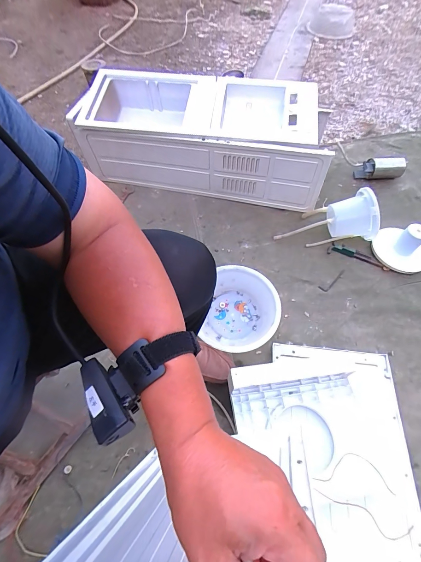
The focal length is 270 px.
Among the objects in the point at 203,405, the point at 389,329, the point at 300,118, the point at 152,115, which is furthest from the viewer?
the point at 152,115

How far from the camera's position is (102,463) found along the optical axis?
2.071 feet

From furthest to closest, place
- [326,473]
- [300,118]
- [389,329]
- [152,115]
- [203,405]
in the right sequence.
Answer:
[152,115] > [300,118] > [389,329] > [326,473] > [203,405]

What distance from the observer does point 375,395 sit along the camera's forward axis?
0.670 meters

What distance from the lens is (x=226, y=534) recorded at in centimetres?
17.3

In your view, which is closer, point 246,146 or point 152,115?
point 246,146

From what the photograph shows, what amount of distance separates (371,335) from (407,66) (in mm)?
1411

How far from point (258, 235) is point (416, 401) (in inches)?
25.46

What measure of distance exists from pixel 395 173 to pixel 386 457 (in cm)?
95.4

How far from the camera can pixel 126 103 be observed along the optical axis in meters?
1.178

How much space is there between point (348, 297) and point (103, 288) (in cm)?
78.2

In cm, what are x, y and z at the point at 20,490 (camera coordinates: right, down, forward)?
(-40.4, 44.4, 58.1)

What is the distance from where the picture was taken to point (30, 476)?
0.590m

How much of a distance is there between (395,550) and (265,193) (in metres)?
0.974

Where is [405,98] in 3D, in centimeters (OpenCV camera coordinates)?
(90.2, -84.2, 126.6)

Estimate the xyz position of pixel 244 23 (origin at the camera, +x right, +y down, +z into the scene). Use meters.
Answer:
(0.257, -1.953, 2.082)

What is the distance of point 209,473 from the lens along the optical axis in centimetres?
19.3

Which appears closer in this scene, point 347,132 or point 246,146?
point 246,146

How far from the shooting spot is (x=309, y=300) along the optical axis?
84.0 cm

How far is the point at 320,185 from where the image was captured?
0.901 meters

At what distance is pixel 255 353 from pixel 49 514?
0.583 meters

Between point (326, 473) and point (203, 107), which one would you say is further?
point (203, 107)

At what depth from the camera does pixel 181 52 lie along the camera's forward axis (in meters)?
2.035
